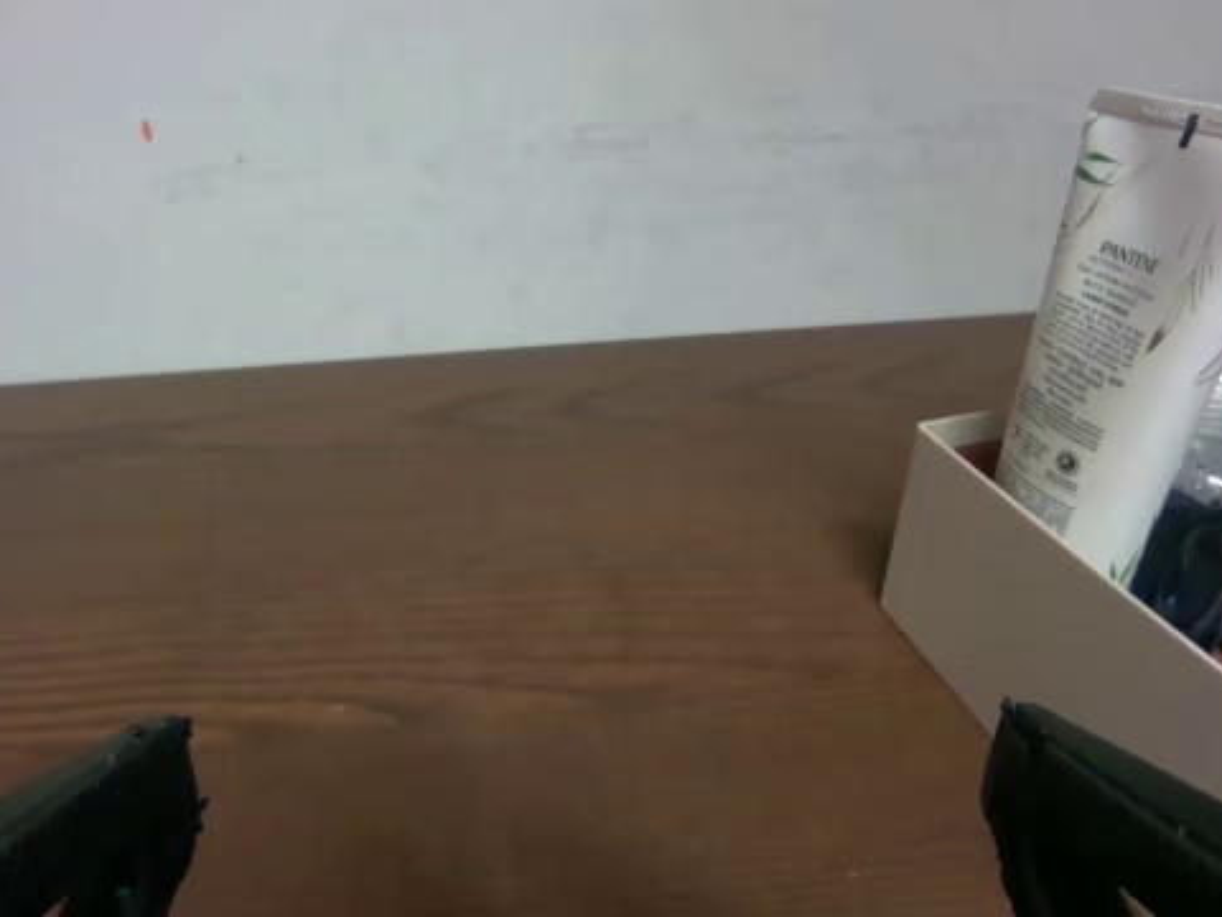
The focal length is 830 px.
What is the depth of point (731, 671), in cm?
33.5
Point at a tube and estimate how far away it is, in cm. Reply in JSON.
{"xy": [1131, 332], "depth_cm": 23.8}
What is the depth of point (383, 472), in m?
0.48
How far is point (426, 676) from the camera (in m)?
0.34
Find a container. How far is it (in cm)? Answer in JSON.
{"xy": [1027, 612], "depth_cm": 27.1}
